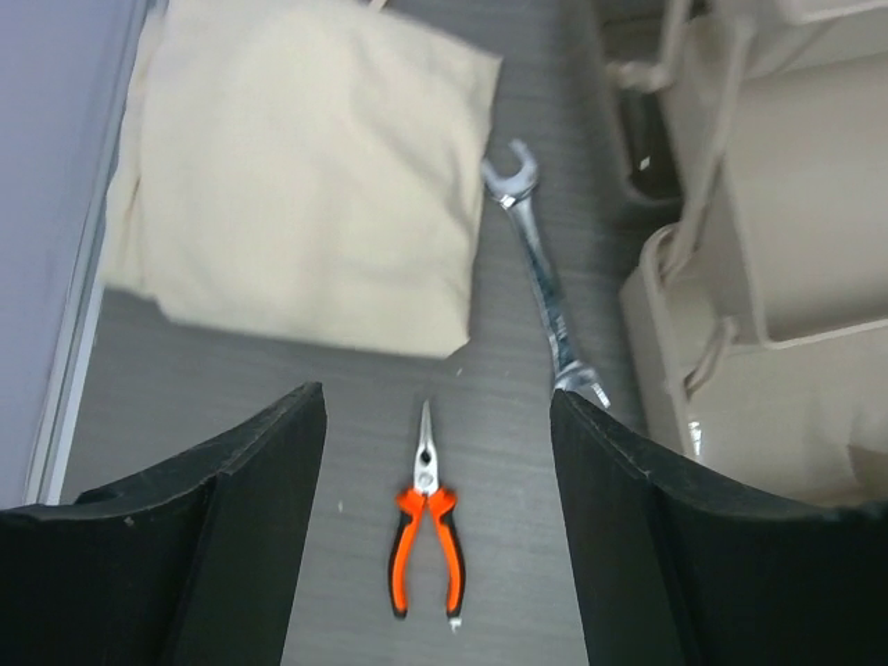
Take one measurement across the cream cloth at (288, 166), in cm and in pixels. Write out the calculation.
True span ≈ 27.2 cm
Endpoints: (120, 147), (481, 189)
Apparent span = √((481 - 120)² + (189 - 147)²) = 363 px
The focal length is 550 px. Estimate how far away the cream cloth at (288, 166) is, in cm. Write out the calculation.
Depth = focal length × true span / apparent span = 550 × 27.2 / 363 = 41.2 cm
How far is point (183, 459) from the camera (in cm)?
9.2
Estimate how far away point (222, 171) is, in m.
0.38
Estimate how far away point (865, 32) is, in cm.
22.2
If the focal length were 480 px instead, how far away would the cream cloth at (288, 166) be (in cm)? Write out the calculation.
Depth = focal length × true span / apparent span = 480 × 27.2 / 363 = 36.0 cm
